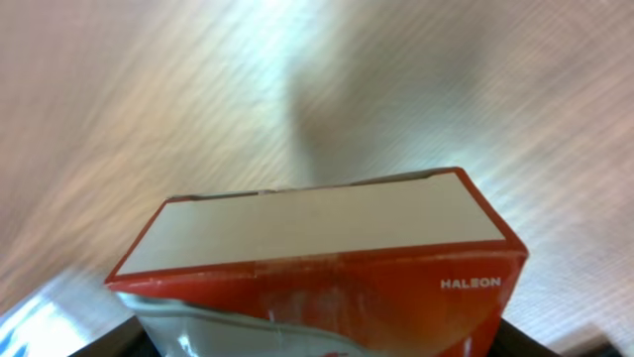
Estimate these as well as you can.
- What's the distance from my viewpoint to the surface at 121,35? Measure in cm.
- Around 16.5 centimeters.
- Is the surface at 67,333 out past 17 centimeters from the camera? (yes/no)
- Yes
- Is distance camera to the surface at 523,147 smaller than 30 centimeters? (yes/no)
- Yes
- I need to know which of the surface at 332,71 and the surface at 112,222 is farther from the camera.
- My answer is the surface at 112,222.
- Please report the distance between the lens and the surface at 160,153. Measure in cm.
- Estimated at 19.4 centimeters.
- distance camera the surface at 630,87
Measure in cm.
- The depth is 16.1 centimeters.
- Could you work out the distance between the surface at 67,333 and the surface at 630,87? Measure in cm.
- ~42.3 centimeters
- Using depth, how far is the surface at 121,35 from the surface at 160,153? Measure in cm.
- I get 6.6 centimeters.
